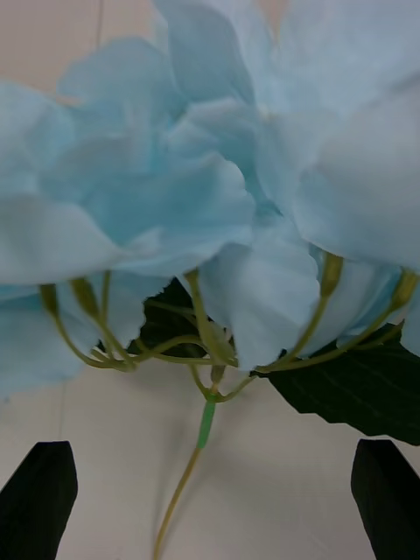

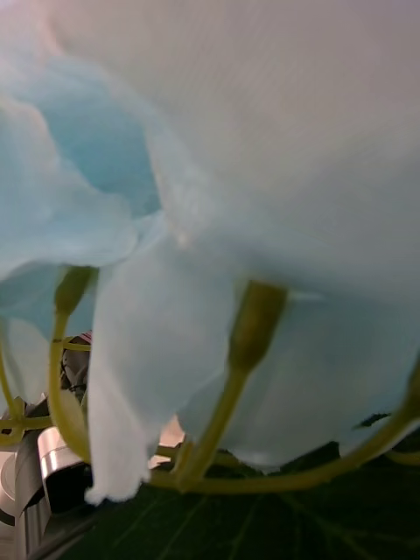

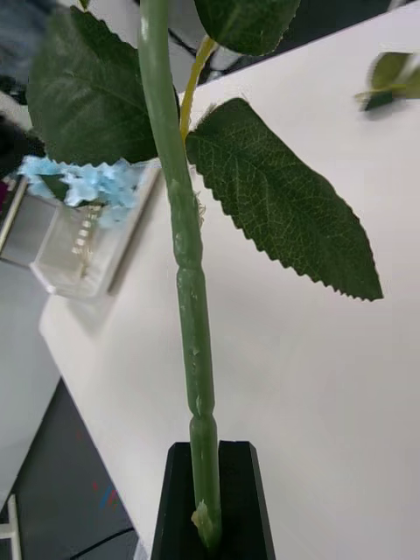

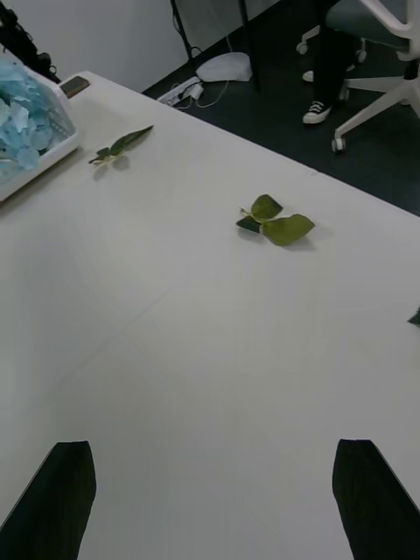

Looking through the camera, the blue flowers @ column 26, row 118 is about 63.1 cm away.
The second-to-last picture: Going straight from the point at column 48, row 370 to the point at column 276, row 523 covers 263.3 cm.
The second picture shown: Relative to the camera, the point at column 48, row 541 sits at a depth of 16.5 cm.
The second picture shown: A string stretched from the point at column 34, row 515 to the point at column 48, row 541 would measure 2.5 cm.
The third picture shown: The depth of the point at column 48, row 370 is 258.5 cm.
